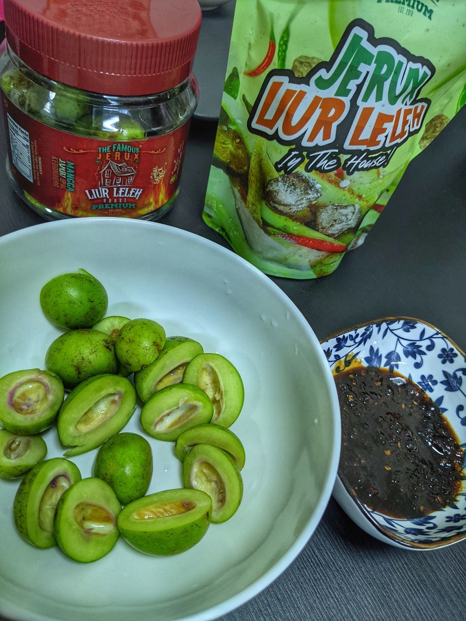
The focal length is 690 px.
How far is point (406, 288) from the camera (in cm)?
46.8
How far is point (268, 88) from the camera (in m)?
0.360
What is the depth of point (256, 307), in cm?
38.8
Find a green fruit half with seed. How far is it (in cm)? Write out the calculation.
Pixel: (166, 521)
Edges: (120, 531), (210, 510)
Span in pixels = sqrt((210 - 120)^2 + (531 - 510)^2) = 92 px
True span ≈ 4.2 cm
Depth = focal length * true span / span in pixels = 690 * 4.2 / 92 = 31.5 cm
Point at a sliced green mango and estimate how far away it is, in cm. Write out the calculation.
Pixel: (218, 385)
Edges: (199, 354), (237, 418)
Span in pixels = sqrt((237 - 199)^2 + (418 - 354)^2) = 74 px
True span ≈ 3.9 cm
Depth = focal length * true span / span in pixels = 690 * 3.9 / 74 = 36.4 cm
